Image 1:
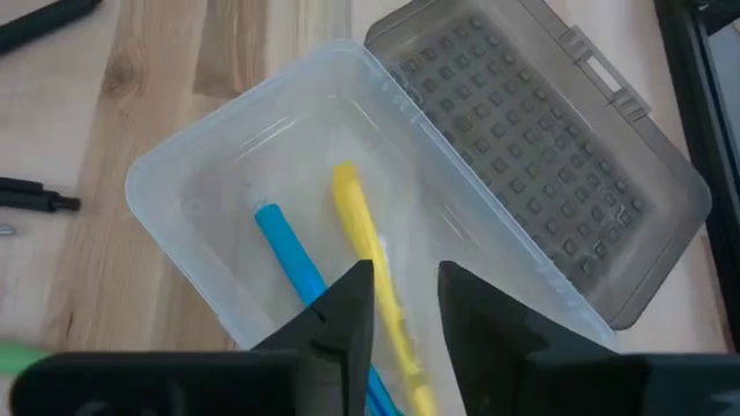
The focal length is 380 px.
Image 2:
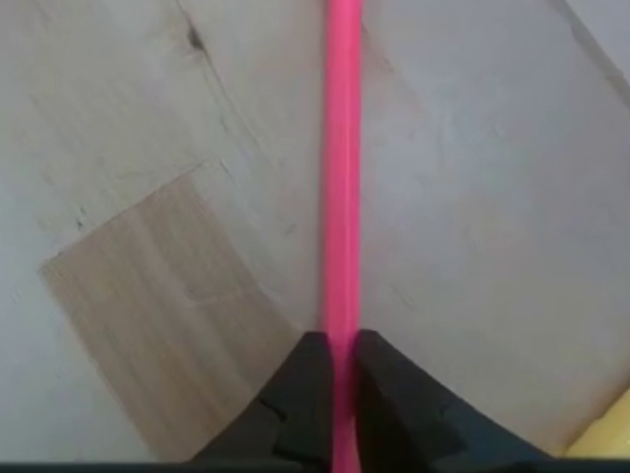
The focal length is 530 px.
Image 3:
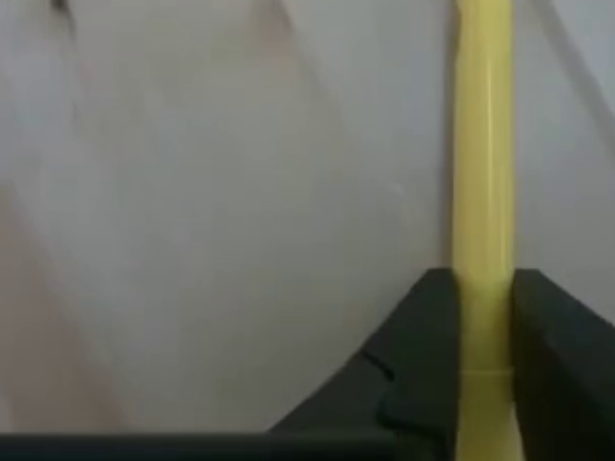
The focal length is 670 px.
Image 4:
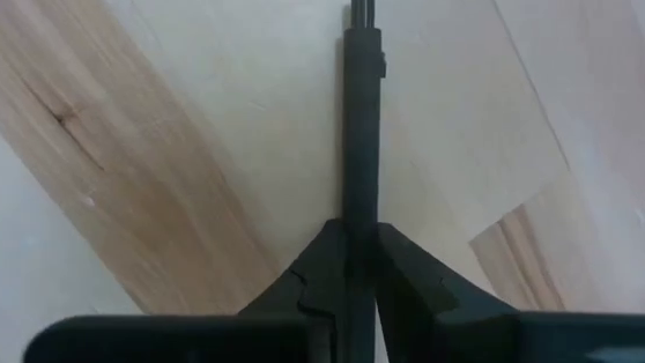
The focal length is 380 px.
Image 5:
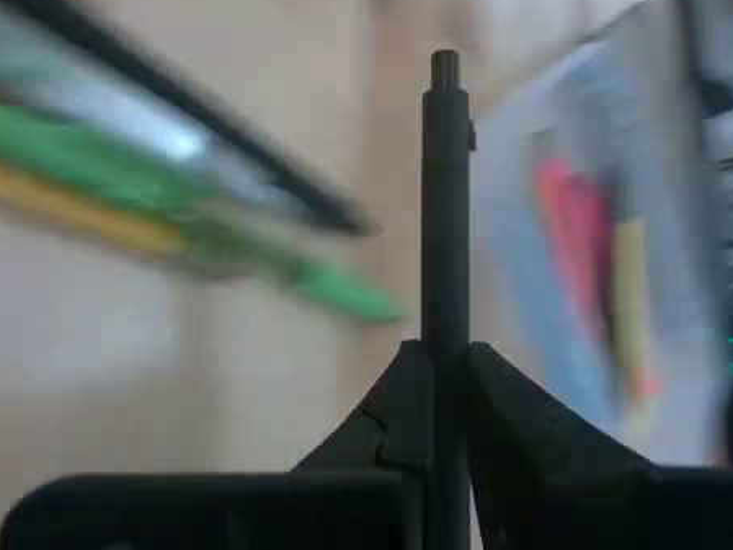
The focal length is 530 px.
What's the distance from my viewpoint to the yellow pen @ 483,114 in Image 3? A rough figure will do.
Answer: The yellow pen @ 483,114 in Image 3 has a depth from the camera of 103 millimetres.
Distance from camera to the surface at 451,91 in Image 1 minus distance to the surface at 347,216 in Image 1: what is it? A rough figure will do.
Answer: With the surface at 347,216 in Image 1 set to zero depth, the surface at 451,91 in Image 1 sits at 44 millimetres.
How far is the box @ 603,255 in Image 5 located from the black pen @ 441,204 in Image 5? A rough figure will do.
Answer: The box @ 603,255 in Image 5 and the black pen @ 441,204 in Image 5 are 201 millimetres apart.
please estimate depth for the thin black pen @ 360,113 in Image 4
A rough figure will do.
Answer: From where the picture was taken, the thin black pen @ 360,113 in Image 4 is about 83 millimetres away.
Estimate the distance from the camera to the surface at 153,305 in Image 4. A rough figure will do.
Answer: Along the camera's viewing axis, the surface at 153,305 in Image 4 is 85 millimetres out.
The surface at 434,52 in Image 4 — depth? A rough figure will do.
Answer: From where the picture was taken, the surface at 434,52 in Image 4 is about 87 millimetres away.
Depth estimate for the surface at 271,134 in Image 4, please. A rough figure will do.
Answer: Measured from the camera, the surface at 271,134 in Image 4 is 82 millimetres away.
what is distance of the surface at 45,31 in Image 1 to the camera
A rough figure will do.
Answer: Seen from the camera, the surface at 45,31 in Image 1 lies at a depth of 191 millimetres.
